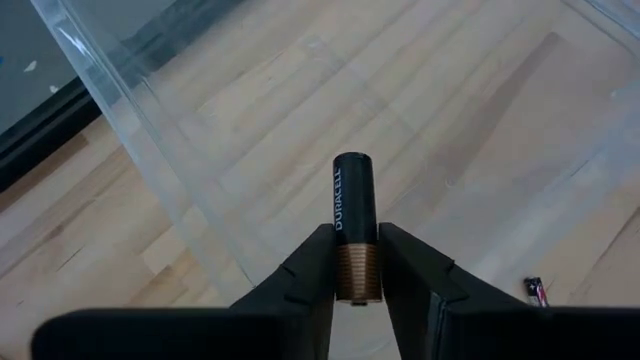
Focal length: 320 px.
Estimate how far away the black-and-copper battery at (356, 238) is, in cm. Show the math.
True span ≈ 4.9 cm
Opposite edges: (353, 152), (359, 305)
Span in pixels = sqrt((359 - 353)^2 + (305 - 152)^2) = 153 px
Distance = focal length * true span / span in pixels = 320 * 4.9 / 153 = 10.2 cm
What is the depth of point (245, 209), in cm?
26.3
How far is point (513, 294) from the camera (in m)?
0.233
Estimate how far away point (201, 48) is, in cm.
31.4
